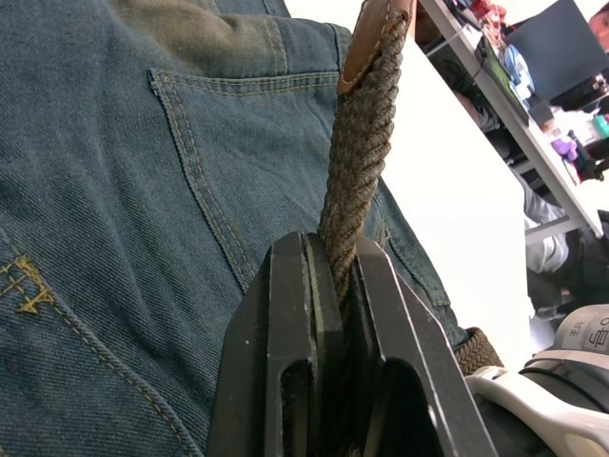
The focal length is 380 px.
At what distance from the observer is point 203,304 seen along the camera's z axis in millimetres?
162

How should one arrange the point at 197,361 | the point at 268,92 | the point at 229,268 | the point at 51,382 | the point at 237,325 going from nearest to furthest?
the point at 237,325 < the point at 51,382 < the point at 197,361 < the point at 229,268 < the point at 268,92

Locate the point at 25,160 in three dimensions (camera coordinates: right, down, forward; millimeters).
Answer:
(-102, -24, 137)

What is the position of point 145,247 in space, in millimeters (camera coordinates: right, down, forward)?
(-66, 9, 156)

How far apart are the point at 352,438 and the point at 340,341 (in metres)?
0.019

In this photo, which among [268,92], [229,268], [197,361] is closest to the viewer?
[197,361]

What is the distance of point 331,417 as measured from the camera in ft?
0.212

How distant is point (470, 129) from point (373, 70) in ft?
1.928

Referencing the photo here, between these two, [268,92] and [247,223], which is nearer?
[247,223]

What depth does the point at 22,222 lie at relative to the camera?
0.130 m

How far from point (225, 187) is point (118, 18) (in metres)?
0.097

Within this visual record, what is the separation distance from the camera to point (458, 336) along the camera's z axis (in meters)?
0.255

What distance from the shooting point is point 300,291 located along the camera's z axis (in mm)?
66

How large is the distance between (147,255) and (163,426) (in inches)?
2.55

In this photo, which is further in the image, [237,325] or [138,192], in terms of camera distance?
[138,192]

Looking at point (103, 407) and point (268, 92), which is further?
point (268, 92)

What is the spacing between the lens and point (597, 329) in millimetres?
180

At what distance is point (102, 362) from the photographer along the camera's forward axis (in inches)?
4.96

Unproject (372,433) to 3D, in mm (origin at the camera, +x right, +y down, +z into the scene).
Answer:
(11, 34, 60)

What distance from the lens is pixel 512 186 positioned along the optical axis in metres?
0.617

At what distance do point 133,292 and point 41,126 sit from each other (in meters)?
0.074

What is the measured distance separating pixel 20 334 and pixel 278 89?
203mm

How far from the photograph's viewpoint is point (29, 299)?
12.1 cm
